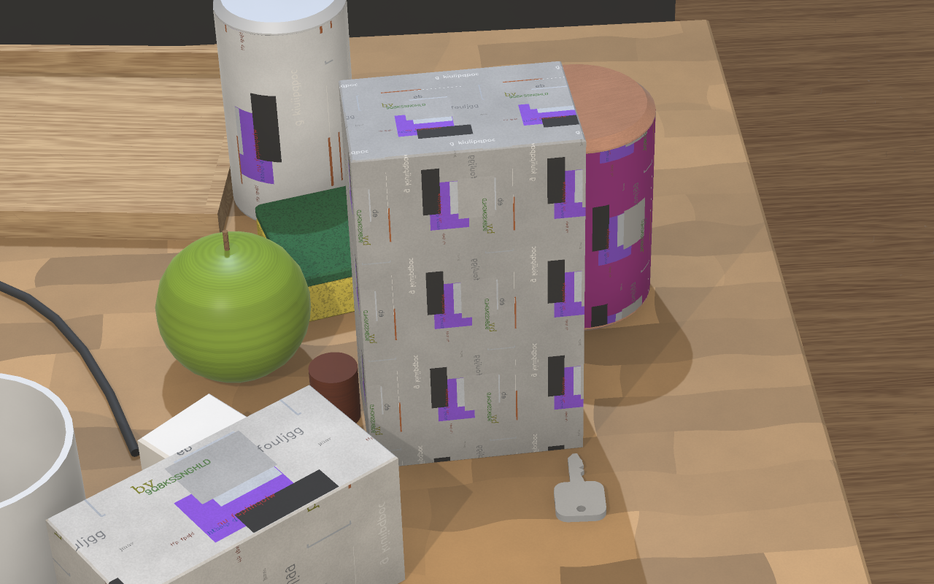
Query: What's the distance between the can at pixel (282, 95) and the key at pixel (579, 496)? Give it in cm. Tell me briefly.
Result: About 26.2 centimetres, straight-line.
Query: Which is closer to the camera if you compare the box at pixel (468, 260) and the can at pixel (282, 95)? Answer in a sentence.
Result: The box sits closer.
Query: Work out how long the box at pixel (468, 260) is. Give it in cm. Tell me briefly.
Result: About 17.6 centimetres.
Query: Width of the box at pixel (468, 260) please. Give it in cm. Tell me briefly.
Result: Best guess: 9.8 centimetres.
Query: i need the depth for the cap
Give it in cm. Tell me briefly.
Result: 98.2 centimetres, roughly.
